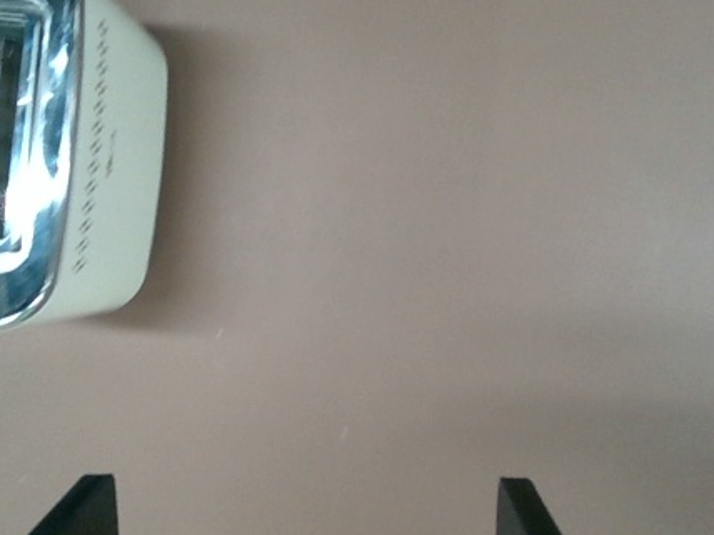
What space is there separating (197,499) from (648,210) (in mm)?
466

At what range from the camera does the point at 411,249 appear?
22.04 inches

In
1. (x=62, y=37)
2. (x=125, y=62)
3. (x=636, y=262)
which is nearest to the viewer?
(x=62, y=37)

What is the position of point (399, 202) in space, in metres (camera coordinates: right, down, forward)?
(0.036, -0.056, 0.560)

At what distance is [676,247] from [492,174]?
167 millimetres

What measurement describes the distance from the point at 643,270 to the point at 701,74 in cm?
17.3

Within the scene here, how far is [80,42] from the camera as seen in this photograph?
399 millimetres

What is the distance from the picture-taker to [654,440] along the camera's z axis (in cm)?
55.1

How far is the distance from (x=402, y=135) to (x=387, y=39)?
0.085 m

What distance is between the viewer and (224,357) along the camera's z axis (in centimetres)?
56.9

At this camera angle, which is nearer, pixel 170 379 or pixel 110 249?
pixel 110 249

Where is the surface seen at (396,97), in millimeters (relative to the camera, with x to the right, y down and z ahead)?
(34, -147, 560)

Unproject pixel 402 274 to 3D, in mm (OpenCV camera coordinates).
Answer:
(39, 6, 560)

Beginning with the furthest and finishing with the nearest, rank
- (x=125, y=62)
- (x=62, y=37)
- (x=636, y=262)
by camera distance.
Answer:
1. (x=636, y=262)
2. (x=125, y=62)
3. (x=62, y=37)

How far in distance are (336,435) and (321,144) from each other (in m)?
0.255

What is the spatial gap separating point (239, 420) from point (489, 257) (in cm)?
26.1

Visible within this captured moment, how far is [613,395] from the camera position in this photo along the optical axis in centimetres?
55.3

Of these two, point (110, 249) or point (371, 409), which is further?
point (371, 409)

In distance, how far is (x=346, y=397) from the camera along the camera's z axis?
0.564 metres

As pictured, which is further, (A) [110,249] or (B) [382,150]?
(B) [382,150]

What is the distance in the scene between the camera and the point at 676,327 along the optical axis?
549 mm

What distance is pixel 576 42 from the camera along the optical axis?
552 mm

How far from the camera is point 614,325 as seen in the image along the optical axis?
0.552m
